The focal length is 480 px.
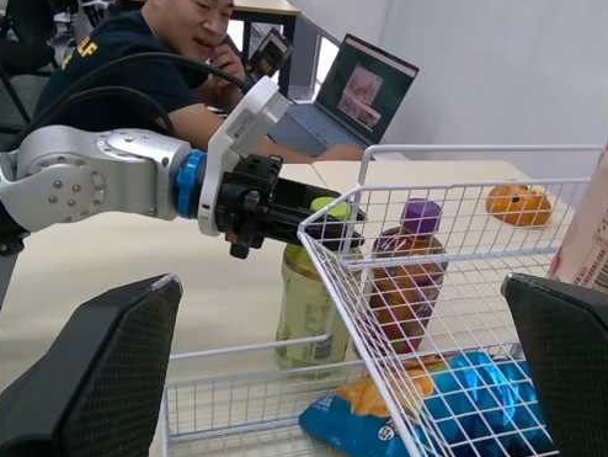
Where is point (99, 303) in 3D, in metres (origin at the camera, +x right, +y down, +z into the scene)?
(-0.033, 0.012, 0.077)

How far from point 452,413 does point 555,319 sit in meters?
0.218

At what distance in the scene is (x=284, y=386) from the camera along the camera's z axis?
15.62 inches

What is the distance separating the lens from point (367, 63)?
125.4cm

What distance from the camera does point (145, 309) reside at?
0.081 m

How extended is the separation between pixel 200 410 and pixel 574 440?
0.333 meters

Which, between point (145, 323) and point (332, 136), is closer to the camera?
point (145, 323)

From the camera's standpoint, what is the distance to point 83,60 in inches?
36.21

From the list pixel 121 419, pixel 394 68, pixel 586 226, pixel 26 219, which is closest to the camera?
pixel 121 419

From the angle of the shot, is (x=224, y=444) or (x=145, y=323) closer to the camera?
(x=145, y=323)

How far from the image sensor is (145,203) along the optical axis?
352 millimetres

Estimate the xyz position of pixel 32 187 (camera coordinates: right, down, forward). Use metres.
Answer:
(-0.179, -0.027, 0.318)

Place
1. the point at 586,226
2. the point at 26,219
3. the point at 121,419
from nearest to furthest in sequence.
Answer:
the point at 121,419 < the point at 586,226 < the point at 26,219

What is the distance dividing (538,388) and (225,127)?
0.826 ft

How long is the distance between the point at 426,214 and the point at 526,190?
389 millimetres

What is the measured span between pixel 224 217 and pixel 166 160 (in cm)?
5.6

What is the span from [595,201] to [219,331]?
32.0cm

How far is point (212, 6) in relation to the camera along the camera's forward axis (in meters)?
0.929

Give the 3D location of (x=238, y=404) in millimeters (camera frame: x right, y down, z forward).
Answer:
(-52, 139, 377)

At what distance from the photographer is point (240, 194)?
333 mm

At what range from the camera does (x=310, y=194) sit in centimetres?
37.5

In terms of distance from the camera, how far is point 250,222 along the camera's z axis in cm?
34.1

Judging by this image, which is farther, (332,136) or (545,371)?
(332,136)
